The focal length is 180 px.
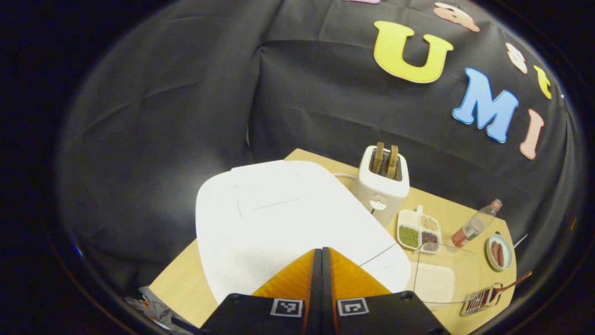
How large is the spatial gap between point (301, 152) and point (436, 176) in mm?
714

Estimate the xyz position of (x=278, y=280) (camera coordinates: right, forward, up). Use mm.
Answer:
(-14, 86, -77)

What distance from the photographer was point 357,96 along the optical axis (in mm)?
679

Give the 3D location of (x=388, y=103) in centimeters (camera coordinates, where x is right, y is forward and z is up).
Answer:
(38.0, 63.6, 31.7)

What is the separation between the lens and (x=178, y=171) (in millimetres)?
711

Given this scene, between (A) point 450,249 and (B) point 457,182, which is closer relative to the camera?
(A) point 450,249

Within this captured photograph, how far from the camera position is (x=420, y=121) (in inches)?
23.74

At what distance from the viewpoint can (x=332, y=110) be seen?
76.1cm

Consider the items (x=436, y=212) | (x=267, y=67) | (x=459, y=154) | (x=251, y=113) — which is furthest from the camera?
(x=251, y=113)

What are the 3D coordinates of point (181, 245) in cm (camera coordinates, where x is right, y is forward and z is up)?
(-77.1, 84.3, -54.8)

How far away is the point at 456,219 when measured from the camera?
1.533 ft

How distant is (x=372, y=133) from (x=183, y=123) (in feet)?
2.79

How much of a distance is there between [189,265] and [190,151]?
0.59 m

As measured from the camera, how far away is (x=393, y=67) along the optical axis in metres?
0.54

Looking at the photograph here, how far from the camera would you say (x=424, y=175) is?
2.320 ft

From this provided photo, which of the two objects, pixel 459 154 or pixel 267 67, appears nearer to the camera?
pixel 459 154

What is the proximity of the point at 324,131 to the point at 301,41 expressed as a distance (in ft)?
1.75

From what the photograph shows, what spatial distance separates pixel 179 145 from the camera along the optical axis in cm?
66.3

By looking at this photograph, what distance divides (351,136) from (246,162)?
2.209 ft

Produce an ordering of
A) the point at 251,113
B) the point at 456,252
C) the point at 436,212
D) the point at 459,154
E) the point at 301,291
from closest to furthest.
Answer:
the point at 301,291
the point at 456,252
the point at 436,212
the point at 459,154
the point at 251,113

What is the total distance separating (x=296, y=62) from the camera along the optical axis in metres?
0.69

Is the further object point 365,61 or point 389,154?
point 365,61

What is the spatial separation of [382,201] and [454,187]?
65.7 centimetres
